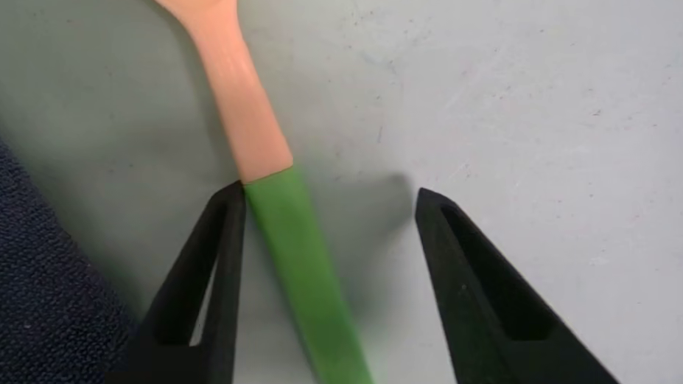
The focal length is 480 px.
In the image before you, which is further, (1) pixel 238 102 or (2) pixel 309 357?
(2) pixel 309 357

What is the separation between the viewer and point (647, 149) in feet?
0.472

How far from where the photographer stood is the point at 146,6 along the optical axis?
0.384ft

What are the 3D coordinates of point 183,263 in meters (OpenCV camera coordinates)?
(-0.035, 0.016, 0.102)

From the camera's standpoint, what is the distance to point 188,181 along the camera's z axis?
4.95 inches

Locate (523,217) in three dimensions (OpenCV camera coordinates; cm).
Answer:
(5.2, 0.7, 14.2)

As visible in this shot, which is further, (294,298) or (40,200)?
(294,298)

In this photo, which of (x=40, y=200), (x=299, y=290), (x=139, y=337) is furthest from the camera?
(x=299, y=290)

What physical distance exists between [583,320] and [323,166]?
94 mm

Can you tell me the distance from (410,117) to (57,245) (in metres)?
0.094

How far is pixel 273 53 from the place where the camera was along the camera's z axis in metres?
0.124

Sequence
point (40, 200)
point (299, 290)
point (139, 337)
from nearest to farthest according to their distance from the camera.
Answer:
point (139, 337), point (40, 200), point (299, 290)

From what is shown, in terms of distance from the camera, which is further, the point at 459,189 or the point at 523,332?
the point at 459,189

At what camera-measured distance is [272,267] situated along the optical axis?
133mm

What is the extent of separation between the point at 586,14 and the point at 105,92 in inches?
5.04

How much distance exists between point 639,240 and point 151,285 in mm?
143

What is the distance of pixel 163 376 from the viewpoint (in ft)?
0.248

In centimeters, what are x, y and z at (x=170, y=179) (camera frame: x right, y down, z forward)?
(-4.6, -0.3, 12.5)

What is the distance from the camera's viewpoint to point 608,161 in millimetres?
143

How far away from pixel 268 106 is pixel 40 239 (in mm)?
62

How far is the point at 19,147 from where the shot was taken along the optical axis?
0.118 m

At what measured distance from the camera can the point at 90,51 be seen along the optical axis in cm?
11.7

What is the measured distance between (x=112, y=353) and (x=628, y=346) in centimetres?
15.1
